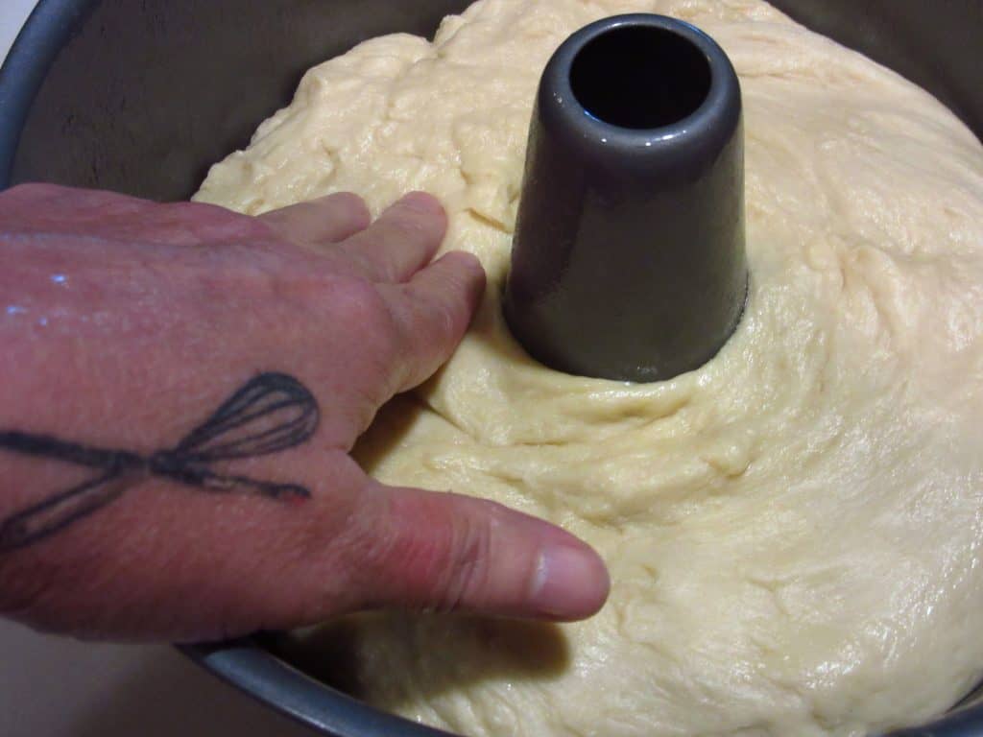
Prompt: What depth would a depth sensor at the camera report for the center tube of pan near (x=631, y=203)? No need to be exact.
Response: 30 centimeters.

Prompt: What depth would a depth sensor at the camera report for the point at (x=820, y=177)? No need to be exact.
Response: 36 centimeters.

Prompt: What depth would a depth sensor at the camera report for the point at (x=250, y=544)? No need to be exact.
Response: 27 centimeters.

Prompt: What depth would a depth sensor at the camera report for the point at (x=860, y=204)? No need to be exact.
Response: 36 centimeters.

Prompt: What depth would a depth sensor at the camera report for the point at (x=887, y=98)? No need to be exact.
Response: 40 centimeters.

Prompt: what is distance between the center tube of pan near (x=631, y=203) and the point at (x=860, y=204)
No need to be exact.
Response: 9 centimeters.

